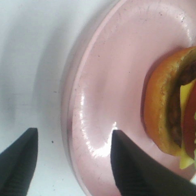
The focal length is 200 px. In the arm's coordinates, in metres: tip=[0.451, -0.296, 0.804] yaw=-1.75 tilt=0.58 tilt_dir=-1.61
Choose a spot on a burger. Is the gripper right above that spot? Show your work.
Burger: at (175, 102)
Where the gripper would land: (54, 131)
Error right in the picture ≈ 0.088 m
Error up in the picture ≈ 0.016 m
Picture right, in the arm's axes = (cos(yaw), sin(yaw)) = (cos(-1.75), sin(-1.75)) = (-0.178, -0.984)
Picture up, in the arm's axes = (-sin(yaw), cos(yaw)) = (0.984, -0.178)
Move = error right * picture right + error up * picture up = 0.088 * (-0.178, -0.984) + 0.016 * (0.984, -0.178) = (0.000, -0.089) m
New position = tip + move = (0.451, -0.296) + (0.000, -0.089) = (0.451, -0.385) m
Distance to move = sqrt(0.000^2 + (-0.089)^2) = 0.089 m
Lined up (within 0.02 m)? 0.089 >= 0.02, so no
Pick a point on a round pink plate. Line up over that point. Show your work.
Round pink plate: at (110, 81)
Where the gripper would land: (54, 131)
Error right in the picture ≈ 0.048 m
Error up in the picture ≈ 0.031 m
Picture right, in the arm's axes = (cos(yaw), sin(yaw)) = (cos(-1.75), sin(-1.75)) = (-0.178, -0.984)
Picture up, in the arm's axes = (-sin(yaw), cos(yaw)) = (0.984, -0.178)
Move = error right * picture right + error up * picture up = 0.048 * (-0.178, -0.984) + 0.031 * (0.984, -0.178) = (0.022, -0.053) m
New position = tip + move = (0.451, -0.296) + (0.022, -0.053) = (0.473, -0.349) m
Distance to move = sqrt(0.022^2 + (-0.053)^2) = 0.057 m
Lined up to begin with (within 0.02 m)? 0.057 >= 0.02, so no
